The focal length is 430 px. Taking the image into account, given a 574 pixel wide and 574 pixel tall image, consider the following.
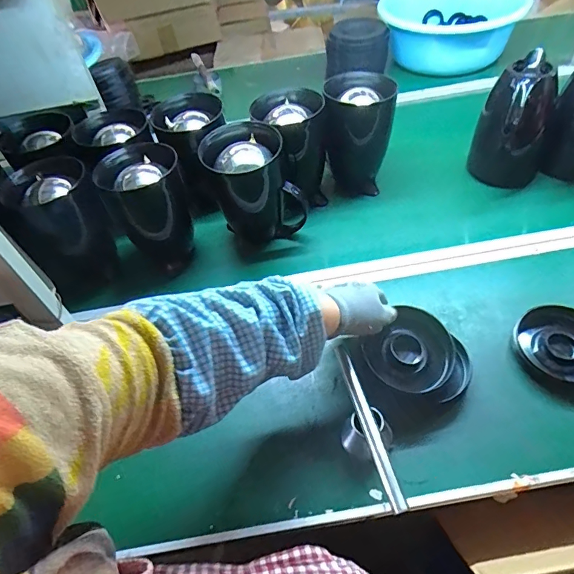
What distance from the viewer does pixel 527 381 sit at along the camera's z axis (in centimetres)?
57.0

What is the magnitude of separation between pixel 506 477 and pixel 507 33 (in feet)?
3.650

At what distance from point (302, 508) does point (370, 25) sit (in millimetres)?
1121

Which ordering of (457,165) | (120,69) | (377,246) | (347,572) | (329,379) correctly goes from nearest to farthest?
(347,572), (329,379), (377,246), (457,165), (120,69)

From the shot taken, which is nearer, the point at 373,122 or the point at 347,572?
the point at 347,572

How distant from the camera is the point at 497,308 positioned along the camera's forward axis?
2.121 ft

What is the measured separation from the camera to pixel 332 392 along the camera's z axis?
592 mm

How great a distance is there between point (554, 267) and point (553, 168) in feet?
0.790

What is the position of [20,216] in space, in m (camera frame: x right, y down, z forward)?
(-0.409, -0.108, 0.662)

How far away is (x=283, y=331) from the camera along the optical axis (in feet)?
1.430

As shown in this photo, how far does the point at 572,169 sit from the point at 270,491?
771mm

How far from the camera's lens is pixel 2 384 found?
0.230 meters

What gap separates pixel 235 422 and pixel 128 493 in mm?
153

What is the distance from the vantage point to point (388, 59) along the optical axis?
1.139 m

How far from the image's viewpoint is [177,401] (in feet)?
1.134

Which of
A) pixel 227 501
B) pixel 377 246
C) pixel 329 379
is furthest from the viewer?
pixel 377 246

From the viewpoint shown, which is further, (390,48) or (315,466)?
(390,48)

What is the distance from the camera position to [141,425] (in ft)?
1.107

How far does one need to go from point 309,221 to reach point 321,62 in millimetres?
654

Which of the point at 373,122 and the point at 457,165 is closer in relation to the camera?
the point at 373,122

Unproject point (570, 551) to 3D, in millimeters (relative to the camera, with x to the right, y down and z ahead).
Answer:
(320, 298, 476)

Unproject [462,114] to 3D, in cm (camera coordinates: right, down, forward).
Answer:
(39.5, -38.8, 95.6)

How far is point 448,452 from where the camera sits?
20.28 inches
